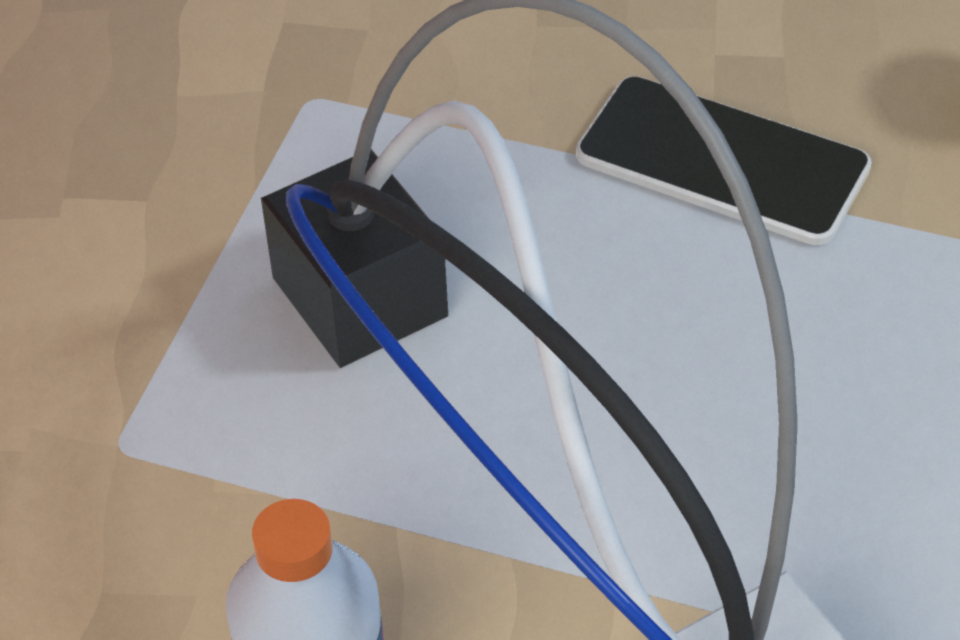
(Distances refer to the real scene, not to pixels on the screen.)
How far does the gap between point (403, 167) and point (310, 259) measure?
14.3 cm

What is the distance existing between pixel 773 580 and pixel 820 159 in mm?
368

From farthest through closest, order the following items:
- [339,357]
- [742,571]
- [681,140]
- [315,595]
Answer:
[681,140], [339,357], [742,571], [315,595]

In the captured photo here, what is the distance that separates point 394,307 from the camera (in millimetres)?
1090

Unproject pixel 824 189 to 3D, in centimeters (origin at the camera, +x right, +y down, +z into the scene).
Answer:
(18.1, -6.9, 116.1)

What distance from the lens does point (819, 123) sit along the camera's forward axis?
1.20 meters

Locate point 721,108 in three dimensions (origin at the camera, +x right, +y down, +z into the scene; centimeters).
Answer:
(13.1, -11.5, 120.2)

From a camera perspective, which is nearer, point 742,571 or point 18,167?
point 742,571

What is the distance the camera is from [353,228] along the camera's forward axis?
107.4cm

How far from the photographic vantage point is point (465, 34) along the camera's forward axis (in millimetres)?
1259

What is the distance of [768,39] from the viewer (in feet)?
4.10

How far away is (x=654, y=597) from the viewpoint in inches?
39.75

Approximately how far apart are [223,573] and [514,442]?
154 mm

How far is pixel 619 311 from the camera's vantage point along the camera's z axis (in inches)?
44.13

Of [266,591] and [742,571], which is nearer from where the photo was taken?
[266,591]

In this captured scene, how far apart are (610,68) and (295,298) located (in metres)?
0.24

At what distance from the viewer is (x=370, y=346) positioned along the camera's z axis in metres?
1.10

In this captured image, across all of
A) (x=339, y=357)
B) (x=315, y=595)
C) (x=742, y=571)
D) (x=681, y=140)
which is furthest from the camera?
(x=681, y=140)

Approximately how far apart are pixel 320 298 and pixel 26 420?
0.517 ft

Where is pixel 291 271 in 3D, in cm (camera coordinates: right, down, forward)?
(-9.4, -2.4, 110.2)

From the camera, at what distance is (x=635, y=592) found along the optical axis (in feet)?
2.83

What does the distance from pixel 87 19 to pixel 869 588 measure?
0.57m

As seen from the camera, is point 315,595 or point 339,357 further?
point 339,357
